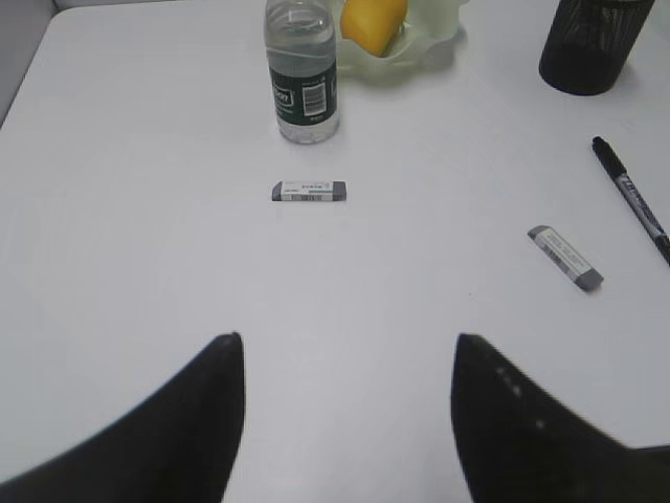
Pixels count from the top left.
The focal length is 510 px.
| end effector advance needed to reach the eraser @ <287, 191> (cm) | 33 |
| fingers to the bottle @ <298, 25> forward along the gripper's axis (cm) | 33 |
| sideways and up-down gripper shift to the bottle (cm; use signs: + is right and up) | (-3, 8) |
| required lateral move for the eraser @ <287, 191> | left |
